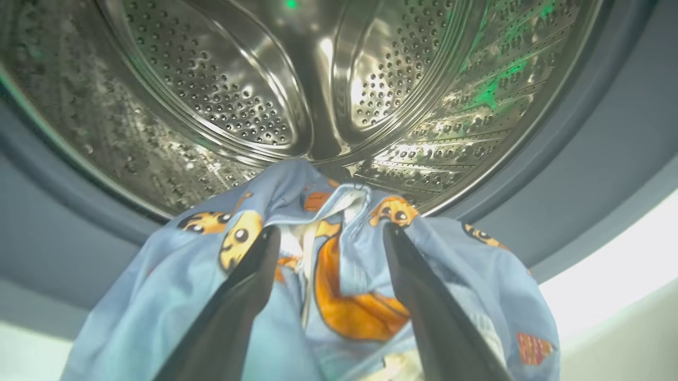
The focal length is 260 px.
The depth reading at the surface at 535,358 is 12.8 centimetres.
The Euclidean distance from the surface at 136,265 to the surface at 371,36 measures 35.4 centimetres.
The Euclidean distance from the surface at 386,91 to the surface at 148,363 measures 39.5 centimetres.
